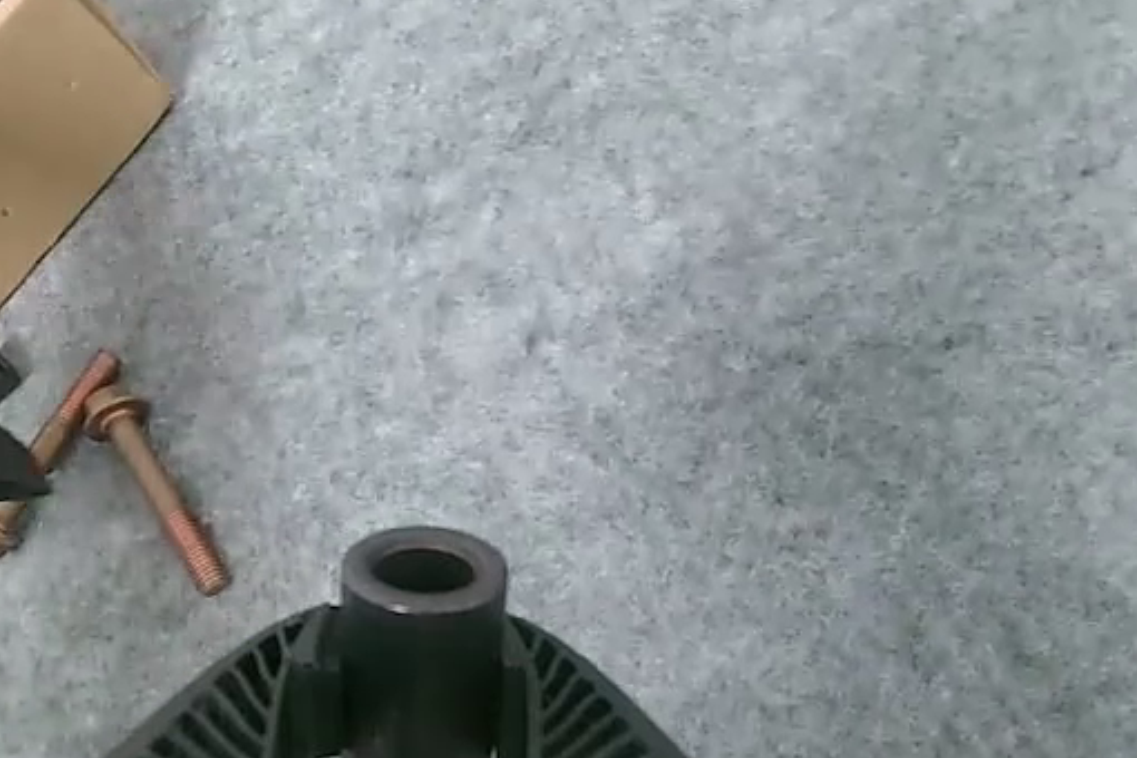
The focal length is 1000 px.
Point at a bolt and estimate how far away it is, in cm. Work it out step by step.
Position in the image: (114, 413)
Edges: (98, 391), (228, 575)
Size in the image = √((228 − 98)² + (575 − 391)²) = 225 px
True size ≈ 7.2 cm
Distance = focal length × true size / size in the image = 1000 × 7.2 / 225 = 32.0 cm
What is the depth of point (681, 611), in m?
0.257
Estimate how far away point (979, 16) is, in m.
0.273
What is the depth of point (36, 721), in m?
0.308
